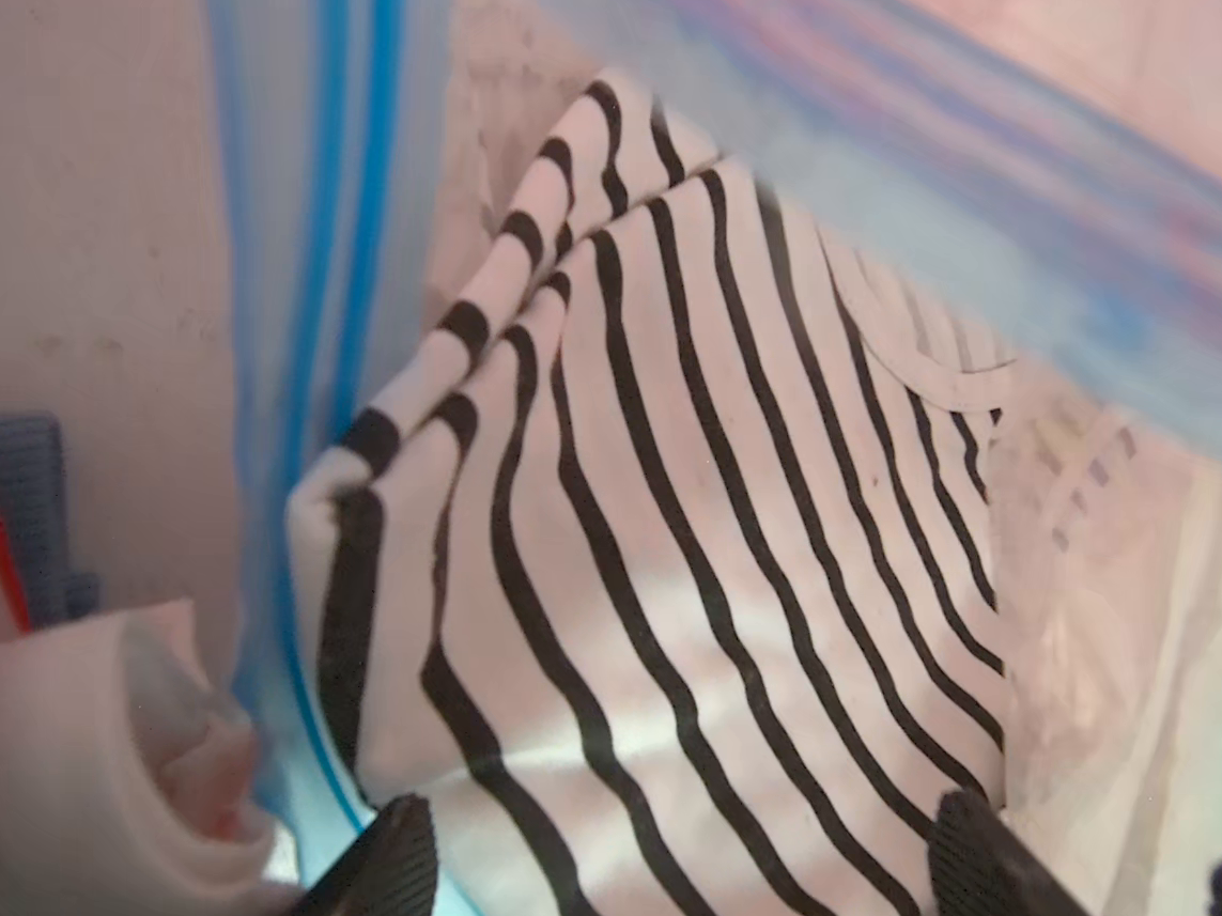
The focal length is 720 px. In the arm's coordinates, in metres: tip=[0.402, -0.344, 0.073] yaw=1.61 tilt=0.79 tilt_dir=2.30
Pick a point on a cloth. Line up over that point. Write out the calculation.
Cloth: at (644, 526)
Spot straight below the gripper: (527, 729)
Offset right in the image ≈ 0.028 m
Offset up in the image ≈ 0.032 m
Image right, in the arm's axes = (cos(yaw), sin(yaw)) = (cos(1.61), sin(1.61)) = (-0.039, 0.999)
Image up, in the arm's axes = (-sin(yaw), cos(yaw)) = (-0.999, -0.039)
Move = offset right × image right + offset up × image up = 0.028 × (-0.039, 0.999) + 0.032 × (-0.999, -0.039) = (-0.033, 0.027) m
Target = tip + move = (0.402, -0.344) + (-0.033, 0.027) = (0.369, -0.317) m
Length of the move = √((-0.033)² + 0.027²) = 0.043 m
Lined up before moving (within 0.02 m)? 0.043 ≥ 0.02, so no
